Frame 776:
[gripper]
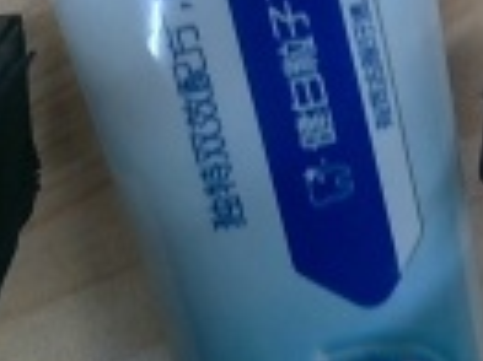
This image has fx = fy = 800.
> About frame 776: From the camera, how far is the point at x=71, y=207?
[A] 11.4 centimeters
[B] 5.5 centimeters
A
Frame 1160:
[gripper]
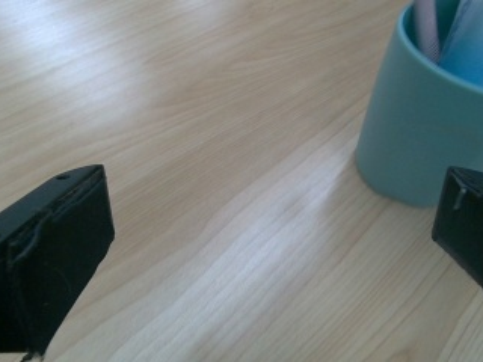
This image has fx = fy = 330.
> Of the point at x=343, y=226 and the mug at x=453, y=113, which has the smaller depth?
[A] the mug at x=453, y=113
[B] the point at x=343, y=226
A
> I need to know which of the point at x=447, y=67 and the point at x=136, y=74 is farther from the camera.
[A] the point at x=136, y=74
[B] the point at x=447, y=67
A
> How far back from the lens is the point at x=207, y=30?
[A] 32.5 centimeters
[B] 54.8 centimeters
A
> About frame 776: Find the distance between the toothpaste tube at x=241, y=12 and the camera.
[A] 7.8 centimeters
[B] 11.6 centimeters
A
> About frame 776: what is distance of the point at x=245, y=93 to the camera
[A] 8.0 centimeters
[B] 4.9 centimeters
A
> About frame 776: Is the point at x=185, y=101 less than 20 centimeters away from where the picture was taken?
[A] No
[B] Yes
B
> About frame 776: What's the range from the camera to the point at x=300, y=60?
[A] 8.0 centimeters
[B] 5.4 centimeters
A
